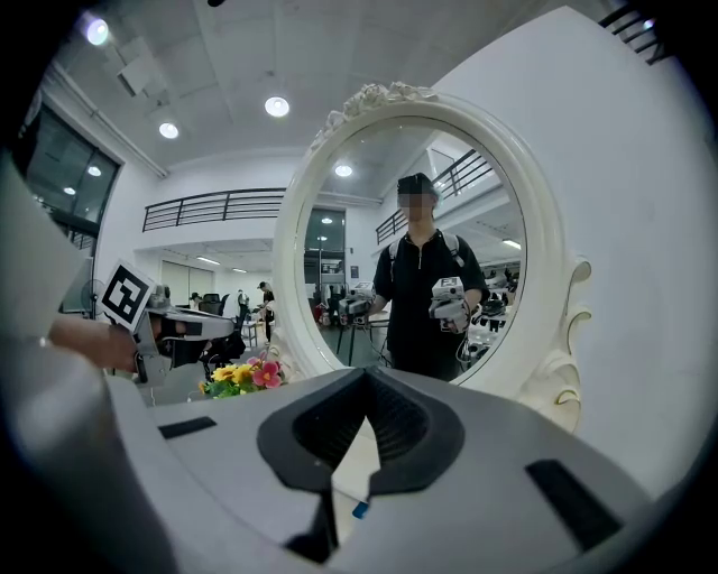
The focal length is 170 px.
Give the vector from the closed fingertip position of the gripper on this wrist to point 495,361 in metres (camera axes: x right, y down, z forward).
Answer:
(0.184, 0.048, 0.076)

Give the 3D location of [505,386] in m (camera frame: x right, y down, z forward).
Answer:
(0.185, 0.131, 0.163)

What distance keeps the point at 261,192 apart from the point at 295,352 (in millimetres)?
4550

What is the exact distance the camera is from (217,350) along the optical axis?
1.59 metres

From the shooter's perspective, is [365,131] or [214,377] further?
[214,377]

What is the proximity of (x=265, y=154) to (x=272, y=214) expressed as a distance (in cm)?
181.3

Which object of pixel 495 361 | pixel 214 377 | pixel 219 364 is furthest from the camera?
pixel 219 364

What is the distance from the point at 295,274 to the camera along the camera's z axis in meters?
0.40

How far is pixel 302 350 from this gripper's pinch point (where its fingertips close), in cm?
26.9

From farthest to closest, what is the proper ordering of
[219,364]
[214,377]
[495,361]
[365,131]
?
[219,364] → [214,377] → [365,131] → [495,361]

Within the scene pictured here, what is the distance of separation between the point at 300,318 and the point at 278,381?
14.4 cm

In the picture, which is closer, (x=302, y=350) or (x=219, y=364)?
(x=302, y=350)

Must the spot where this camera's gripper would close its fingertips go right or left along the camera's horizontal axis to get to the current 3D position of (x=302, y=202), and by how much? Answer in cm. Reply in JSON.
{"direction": "left", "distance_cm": 14.6}

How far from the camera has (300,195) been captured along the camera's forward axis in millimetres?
379

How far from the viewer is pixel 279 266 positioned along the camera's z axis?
376 mm

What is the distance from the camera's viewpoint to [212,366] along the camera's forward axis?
1.53 m

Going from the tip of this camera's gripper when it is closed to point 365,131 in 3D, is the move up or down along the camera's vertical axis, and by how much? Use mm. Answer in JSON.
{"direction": "up", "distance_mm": 412}

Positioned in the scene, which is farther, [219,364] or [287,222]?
[219,364]

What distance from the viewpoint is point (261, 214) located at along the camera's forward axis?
3.48 metres

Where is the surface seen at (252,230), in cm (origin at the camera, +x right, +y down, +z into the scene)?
(-254.1, -128.8, 342.0)

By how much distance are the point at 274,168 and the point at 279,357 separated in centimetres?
493.0

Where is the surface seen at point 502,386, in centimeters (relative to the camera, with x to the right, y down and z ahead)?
(18.1, 13.1, 16.5)

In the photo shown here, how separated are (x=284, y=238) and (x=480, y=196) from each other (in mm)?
3273

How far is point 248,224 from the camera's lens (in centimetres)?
341.3

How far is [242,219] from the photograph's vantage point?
11.159 feet

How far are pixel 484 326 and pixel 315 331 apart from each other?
330.3cm

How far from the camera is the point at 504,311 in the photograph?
7.857 ft
